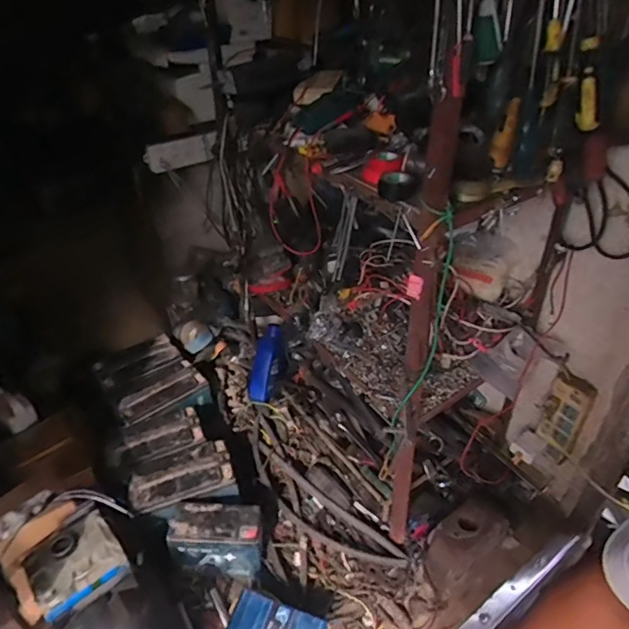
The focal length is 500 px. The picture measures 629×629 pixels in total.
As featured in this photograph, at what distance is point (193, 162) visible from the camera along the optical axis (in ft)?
4.712

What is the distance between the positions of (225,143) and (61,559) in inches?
32.43

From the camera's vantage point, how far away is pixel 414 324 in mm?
764

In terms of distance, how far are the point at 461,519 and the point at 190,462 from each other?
583 millimetres

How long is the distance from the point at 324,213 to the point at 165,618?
0.842m

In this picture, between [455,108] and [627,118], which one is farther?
[627,118]

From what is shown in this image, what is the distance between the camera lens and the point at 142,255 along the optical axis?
166.5 centimetres

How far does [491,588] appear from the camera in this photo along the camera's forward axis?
119.0 centimetres

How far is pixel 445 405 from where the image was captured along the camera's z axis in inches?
37.16

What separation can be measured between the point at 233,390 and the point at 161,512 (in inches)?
16.27

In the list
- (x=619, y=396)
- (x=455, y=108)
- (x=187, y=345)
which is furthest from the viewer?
(x=187, y=345)

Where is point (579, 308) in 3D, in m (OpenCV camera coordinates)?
(0.484, -0.010, 0.918)

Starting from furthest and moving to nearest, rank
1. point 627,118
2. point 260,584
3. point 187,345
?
1. point 187,345
2. point 260,584
3. point 627,118

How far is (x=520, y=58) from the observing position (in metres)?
0.592

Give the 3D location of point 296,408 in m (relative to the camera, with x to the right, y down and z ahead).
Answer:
(-0.048, 0.249, 1.336)

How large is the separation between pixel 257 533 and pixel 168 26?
50.62 inches

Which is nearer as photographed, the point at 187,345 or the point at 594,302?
the point at 594,302

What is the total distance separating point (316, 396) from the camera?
4.411 feet

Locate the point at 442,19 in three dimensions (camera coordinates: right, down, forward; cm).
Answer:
(13.3, -30.4, 51.5)

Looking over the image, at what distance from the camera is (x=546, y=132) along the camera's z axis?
0.657 m

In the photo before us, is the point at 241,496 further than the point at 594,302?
Yes

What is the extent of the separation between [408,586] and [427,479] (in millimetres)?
224

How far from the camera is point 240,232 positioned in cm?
113.9
